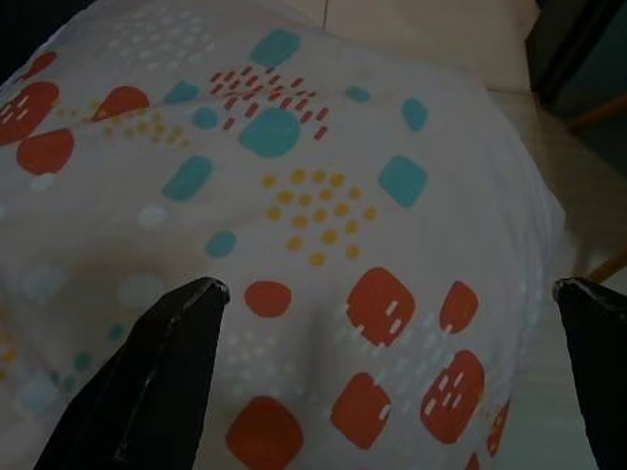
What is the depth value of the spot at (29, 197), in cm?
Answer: roughly 28.2 centimetres
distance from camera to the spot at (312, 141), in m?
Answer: roughly 0.291 metres
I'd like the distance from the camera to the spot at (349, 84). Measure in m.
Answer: roughly 0.314 metres
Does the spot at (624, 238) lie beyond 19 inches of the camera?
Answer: yes
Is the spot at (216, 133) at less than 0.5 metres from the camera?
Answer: yes
